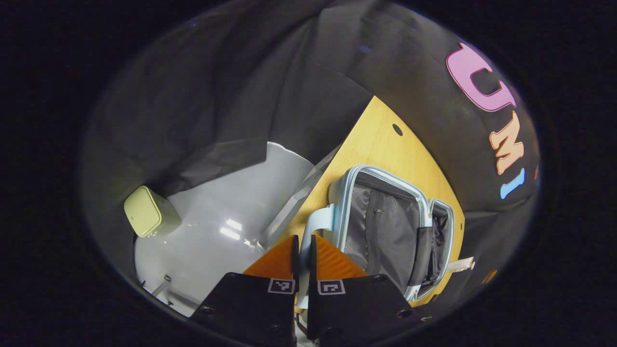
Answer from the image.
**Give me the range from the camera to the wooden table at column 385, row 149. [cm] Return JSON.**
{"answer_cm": 36.4}

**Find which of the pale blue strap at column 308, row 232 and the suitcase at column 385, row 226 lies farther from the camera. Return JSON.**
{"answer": "suitcase"}

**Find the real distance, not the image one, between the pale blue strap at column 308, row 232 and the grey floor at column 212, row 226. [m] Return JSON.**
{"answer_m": 0.695}

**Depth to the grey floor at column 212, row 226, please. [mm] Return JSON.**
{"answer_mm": 608}

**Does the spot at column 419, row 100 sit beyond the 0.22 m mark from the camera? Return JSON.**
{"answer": true}

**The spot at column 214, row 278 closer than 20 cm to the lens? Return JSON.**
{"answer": false}

